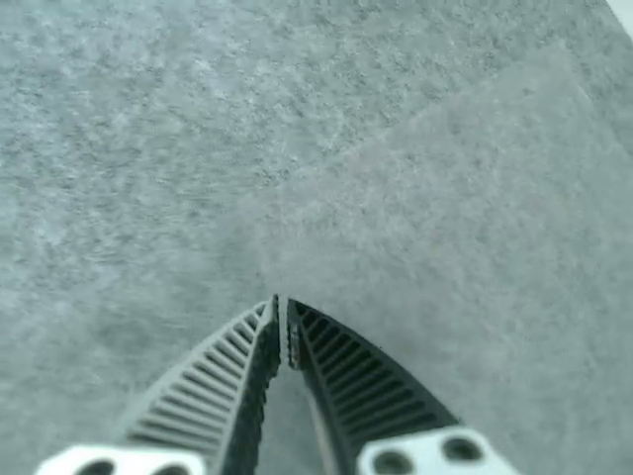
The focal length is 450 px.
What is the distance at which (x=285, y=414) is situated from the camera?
7.42 inches

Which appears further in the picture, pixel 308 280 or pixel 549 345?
pixel 549 345

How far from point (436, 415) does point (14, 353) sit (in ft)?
0.50

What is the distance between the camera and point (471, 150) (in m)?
0.25

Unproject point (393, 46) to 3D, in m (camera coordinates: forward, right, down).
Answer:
(0.252, 0.044, -0.108)

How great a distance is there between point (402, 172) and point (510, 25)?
14.0 centimetres

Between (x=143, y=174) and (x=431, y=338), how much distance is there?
0.15m

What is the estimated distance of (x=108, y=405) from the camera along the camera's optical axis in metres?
0.17

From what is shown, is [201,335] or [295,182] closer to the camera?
[201,335]

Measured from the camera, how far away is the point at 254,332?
0.379ft

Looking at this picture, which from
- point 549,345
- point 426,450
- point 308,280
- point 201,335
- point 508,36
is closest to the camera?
point 426,450

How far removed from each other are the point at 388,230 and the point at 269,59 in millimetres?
103

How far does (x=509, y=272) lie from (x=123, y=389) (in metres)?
0.20

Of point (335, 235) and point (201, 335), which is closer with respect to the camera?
point (201, 335)

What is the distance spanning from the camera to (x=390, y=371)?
100 millimetres

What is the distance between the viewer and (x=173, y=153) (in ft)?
0.65

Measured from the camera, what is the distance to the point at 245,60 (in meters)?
0.22

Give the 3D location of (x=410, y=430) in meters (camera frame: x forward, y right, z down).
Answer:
(0.081, 0.017, 0.035)

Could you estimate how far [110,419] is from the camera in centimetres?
16.8

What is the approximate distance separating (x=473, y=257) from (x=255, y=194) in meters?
0.12

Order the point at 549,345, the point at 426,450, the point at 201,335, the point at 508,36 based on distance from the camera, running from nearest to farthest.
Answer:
the point at 426,450 < the point at 201,335 < the point at 549,345 < the point at 508,36

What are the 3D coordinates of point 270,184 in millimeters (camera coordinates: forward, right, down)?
(209, -21, -25)

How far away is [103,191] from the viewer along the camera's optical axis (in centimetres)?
18.4
